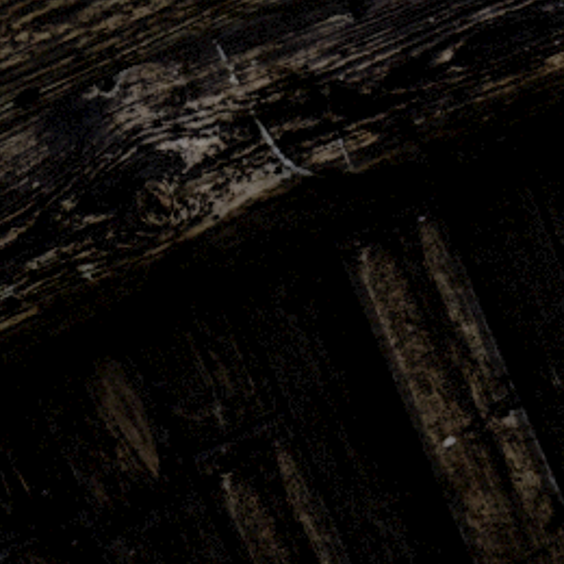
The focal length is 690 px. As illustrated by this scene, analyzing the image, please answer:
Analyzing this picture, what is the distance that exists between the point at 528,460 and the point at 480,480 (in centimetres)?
11

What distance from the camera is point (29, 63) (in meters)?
1.31

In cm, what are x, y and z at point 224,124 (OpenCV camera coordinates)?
(-11, -30, 126)

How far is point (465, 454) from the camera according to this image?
158cm

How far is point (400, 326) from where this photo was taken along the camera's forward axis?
1.49m

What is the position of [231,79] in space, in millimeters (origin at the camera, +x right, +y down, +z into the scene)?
(-98, -394, 1281)

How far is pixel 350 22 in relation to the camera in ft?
4.24

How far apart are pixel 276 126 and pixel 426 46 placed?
33 centimetres

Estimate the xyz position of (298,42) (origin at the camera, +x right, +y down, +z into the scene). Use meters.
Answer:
(0.03, -0.47, 1.29)

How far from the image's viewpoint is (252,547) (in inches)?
66.0

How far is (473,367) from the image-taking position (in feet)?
5.01

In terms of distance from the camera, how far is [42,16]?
1.28 m

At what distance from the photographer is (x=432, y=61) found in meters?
1.28

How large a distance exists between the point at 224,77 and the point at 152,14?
0.64ft

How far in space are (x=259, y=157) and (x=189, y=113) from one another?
0.16m

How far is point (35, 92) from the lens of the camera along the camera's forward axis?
1320 mm
